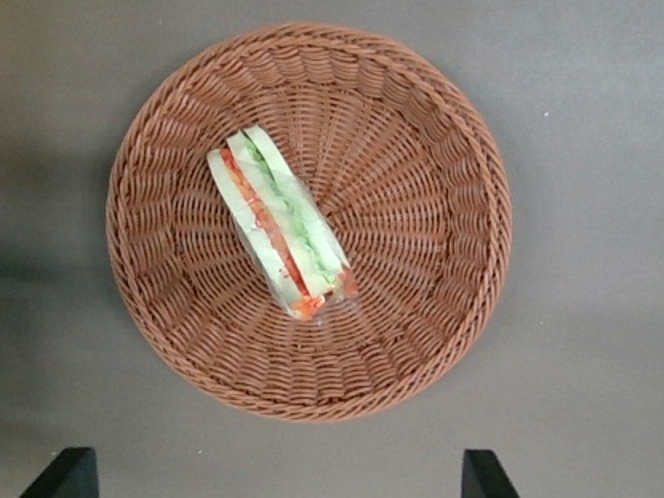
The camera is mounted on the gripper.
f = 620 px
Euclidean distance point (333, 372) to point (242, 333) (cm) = 8
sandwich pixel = (279, 223)
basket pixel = (456, 189)
